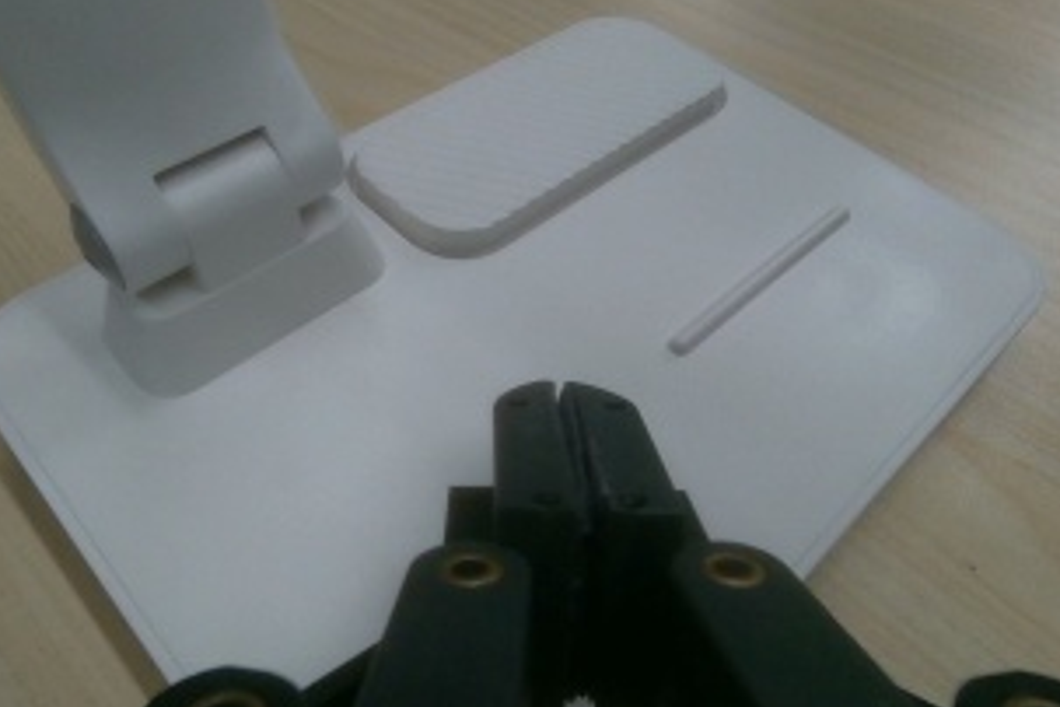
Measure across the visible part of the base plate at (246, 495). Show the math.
Physical span ≈ 17.8 cm
Edge pixels: (69, 529), (1015, 249)
Apparent span = sqrt((1015 - 69)^2 + (529 - 249)^2) = 987 px
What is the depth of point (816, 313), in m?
0.139
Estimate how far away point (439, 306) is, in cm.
13.5
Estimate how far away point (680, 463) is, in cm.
12.0
